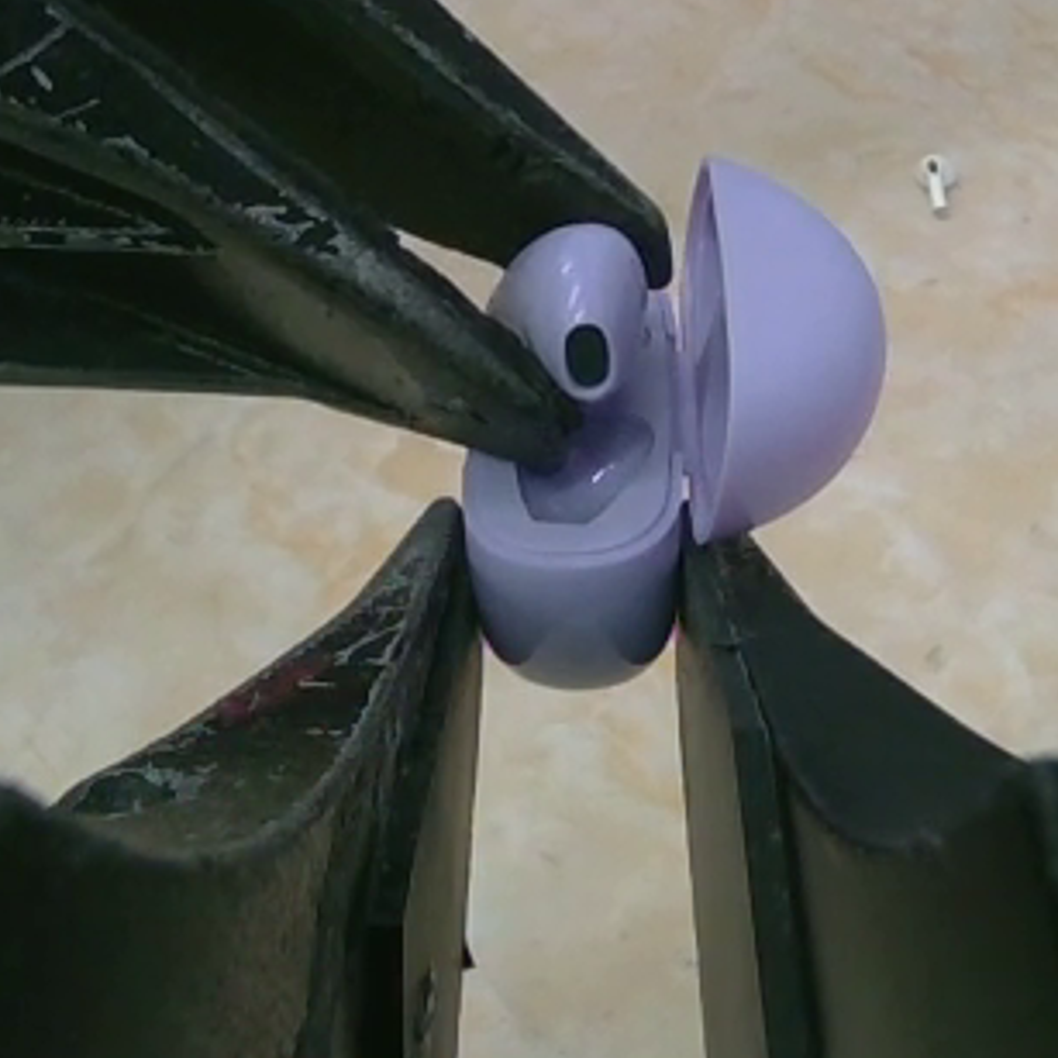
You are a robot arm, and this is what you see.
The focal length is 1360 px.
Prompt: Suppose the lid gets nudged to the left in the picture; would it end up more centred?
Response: yes

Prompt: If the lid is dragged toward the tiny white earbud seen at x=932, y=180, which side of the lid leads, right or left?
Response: right

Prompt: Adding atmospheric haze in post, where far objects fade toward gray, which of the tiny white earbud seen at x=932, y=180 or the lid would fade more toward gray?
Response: the tiny white earbud

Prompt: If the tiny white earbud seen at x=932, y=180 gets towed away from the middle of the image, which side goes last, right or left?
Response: left

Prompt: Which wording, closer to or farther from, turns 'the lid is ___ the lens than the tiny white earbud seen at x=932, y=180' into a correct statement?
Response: closer to

